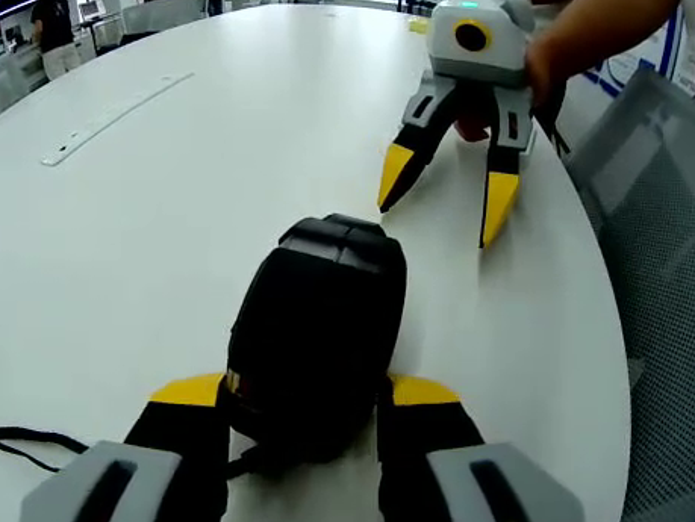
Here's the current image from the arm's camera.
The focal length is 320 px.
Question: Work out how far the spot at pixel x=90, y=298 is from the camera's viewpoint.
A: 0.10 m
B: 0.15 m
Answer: B

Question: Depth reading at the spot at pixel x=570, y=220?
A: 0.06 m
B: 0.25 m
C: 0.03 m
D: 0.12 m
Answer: B

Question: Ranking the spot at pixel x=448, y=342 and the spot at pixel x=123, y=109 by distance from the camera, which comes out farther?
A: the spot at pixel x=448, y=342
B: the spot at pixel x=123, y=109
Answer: B

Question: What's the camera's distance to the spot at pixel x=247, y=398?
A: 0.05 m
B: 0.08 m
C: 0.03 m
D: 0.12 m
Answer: B

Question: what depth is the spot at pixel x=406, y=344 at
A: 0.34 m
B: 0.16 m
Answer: B

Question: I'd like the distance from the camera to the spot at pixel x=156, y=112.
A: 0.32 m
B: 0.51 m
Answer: A

